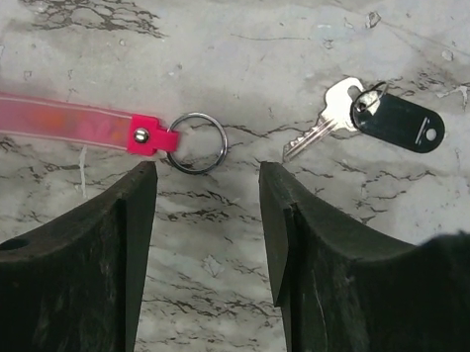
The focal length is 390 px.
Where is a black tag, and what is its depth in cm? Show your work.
Pixel: (394, 120)
Opposite edges: (352, 104), (443, 138)
Size in pixels = √((443 − 352)² + (138 − 104)²) = 97 px
True size ≈ 4.9 cm
Distance from the camera = focal length × true size ÷ size in pixels = 390 × 4.9 ÷ 97 = 19.7 cm
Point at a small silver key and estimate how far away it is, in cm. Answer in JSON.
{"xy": [334, 119], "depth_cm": 19.1}
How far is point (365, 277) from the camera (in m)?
0.047
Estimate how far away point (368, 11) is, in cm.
18.9
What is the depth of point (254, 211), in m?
0.193
